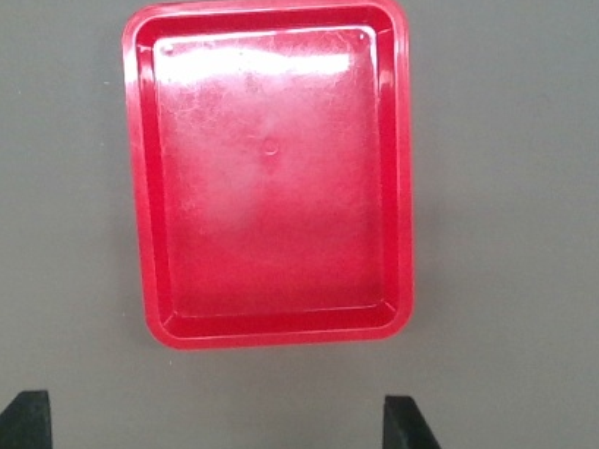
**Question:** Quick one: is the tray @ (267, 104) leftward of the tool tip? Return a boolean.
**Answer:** False

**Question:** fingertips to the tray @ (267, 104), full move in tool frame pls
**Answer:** Right: 2.2 centimeters / up: 10.8 centimeters / forward: 40.9 centimeters

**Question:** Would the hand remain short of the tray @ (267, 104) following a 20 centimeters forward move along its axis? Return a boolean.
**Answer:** True

